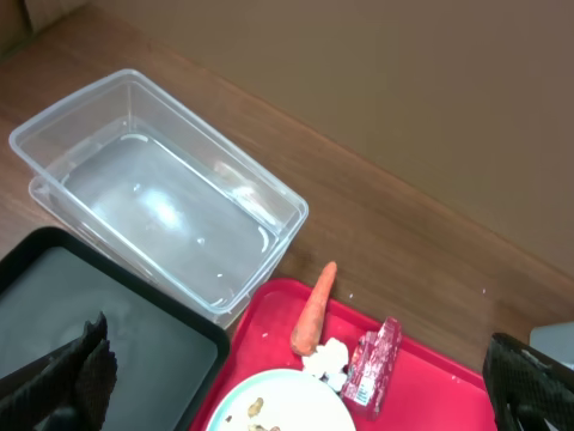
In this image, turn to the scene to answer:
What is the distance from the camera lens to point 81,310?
18.38 inches

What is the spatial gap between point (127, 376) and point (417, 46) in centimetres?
55.6

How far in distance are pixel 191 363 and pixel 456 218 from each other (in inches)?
20.30

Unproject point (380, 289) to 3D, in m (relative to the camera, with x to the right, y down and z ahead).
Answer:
(0.144, 0.113, 0.590)

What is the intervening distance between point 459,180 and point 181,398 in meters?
0.54

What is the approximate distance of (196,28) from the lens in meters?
0.65

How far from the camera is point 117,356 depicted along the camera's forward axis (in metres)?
0.45

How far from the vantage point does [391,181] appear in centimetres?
70.3

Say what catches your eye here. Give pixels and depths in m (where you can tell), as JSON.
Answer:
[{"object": "clear tub", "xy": [157, 204]}, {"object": "black tray", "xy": [61, 323], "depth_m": 0.456}]

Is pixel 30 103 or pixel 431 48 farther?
pixel 30 103

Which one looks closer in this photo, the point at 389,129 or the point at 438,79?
the point at 438,79

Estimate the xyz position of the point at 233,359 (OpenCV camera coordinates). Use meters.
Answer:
(-0.066, 0.179, 0.482)

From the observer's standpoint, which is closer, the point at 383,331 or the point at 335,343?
the point at 335,343

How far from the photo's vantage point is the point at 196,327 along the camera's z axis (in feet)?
1.59

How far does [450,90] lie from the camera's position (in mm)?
550

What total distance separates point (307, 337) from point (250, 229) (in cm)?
17.8

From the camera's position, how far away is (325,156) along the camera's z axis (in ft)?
2.26

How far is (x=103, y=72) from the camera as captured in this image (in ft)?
2.11
